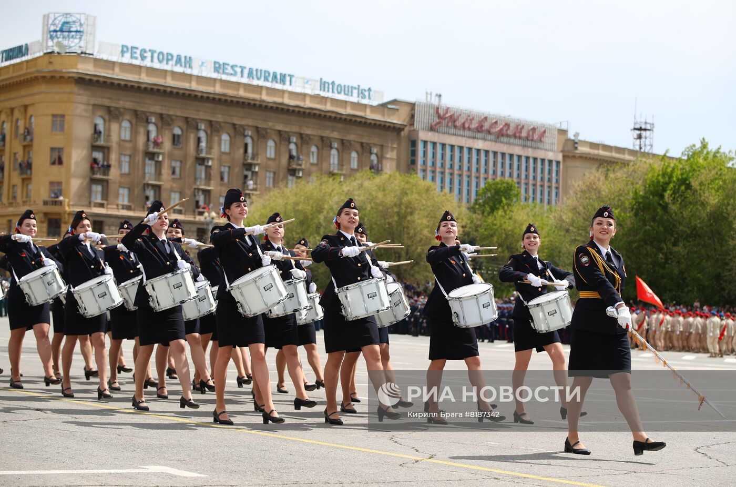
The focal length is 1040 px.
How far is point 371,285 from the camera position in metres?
11.6

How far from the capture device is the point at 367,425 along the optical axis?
1156 centimetres

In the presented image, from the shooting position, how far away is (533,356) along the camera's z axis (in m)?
29.2

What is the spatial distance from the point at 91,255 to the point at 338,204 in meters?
56.0

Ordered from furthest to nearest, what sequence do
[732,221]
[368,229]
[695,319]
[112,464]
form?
[368,229] > [732,221] > [695,319] > [112,464]

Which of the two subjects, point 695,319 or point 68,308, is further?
point 695,319

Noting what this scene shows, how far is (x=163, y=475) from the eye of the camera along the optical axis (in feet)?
25.9

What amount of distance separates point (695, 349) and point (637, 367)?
1344 centimetres

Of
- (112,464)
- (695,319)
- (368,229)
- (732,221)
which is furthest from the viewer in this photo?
(368,229)

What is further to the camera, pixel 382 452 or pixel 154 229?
pixel 154 229

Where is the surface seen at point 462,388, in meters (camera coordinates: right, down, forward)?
(1.41, 2.16, 15.40)

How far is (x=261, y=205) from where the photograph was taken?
78125mm

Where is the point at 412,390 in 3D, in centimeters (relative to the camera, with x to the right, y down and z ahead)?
(66, 218, 1540)

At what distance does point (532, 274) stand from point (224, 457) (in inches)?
209

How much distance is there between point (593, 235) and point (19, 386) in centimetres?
843

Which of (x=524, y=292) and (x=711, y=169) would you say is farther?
(x=711, y=169)

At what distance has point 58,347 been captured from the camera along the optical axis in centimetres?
1570

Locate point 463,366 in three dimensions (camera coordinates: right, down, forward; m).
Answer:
(2.07, 2.66, 22.41)

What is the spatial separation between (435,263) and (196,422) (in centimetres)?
330

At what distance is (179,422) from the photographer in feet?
36.7

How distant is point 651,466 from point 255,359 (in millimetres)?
4421

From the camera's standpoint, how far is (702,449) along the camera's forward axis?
10.1 m

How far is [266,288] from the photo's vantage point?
1108cm
